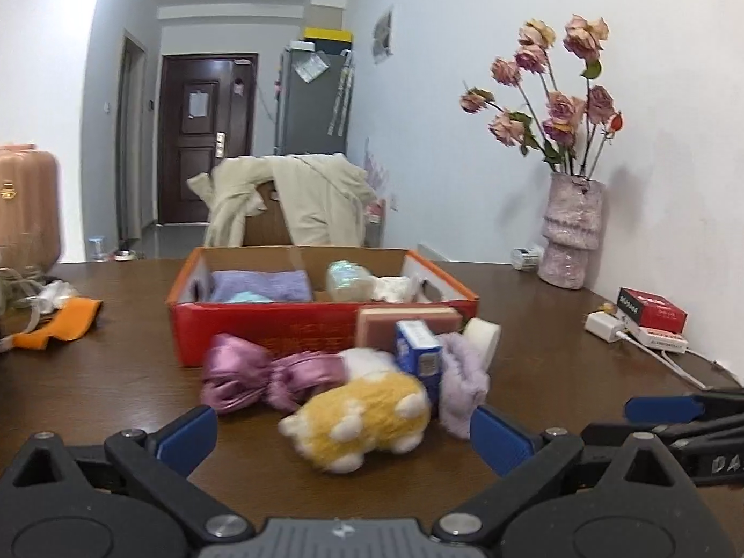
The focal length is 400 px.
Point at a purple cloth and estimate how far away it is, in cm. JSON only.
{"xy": [285, 287], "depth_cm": 55.5}
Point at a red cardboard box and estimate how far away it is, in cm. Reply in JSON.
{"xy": [652, 311], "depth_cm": 51.5}
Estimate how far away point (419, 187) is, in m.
1.739
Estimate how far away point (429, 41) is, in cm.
148.4
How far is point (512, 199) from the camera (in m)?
1.089
